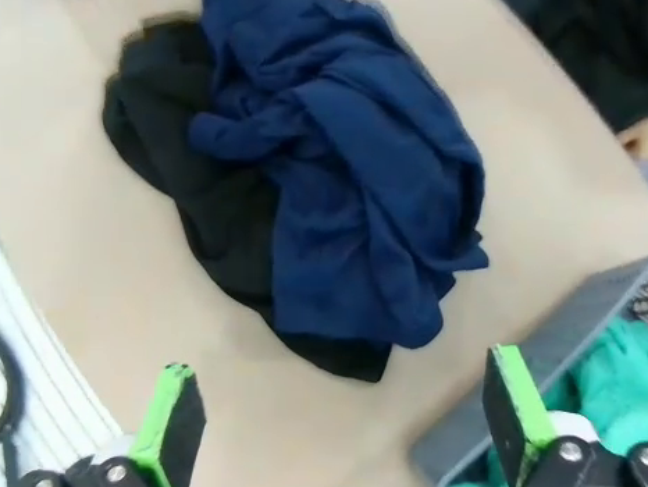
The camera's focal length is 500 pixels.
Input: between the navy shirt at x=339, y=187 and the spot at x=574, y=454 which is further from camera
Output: The navy shirt at x=339, y=187 is deeper.
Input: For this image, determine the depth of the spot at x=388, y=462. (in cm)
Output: It's about 42.7 centimetres away.
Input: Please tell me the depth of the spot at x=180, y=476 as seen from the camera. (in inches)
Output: The spot at x=180, y=476 sits about 4.3 inches away.
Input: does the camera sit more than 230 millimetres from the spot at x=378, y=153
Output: Yes
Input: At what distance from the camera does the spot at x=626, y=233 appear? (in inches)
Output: Maybe 19.1 inches.
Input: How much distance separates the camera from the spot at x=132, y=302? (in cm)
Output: 43.0 centimetres.
